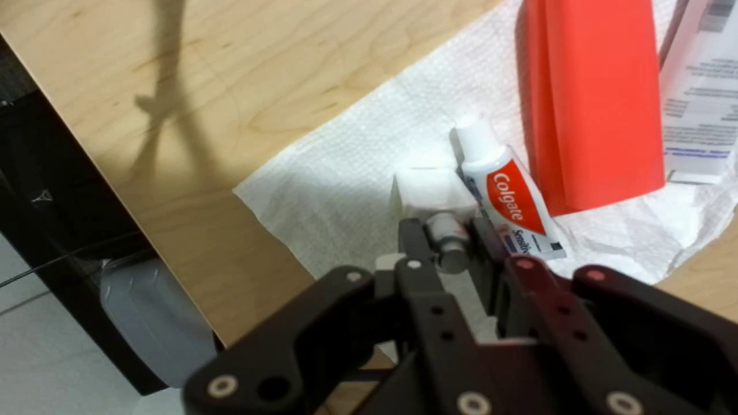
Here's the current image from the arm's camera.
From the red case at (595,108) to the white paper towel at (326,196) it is 0.130 metres.
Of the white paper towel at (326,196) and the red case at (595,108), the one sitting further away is the white paper towel.
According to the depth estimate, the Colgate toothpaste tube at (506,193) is 0.207 metres from the camera.
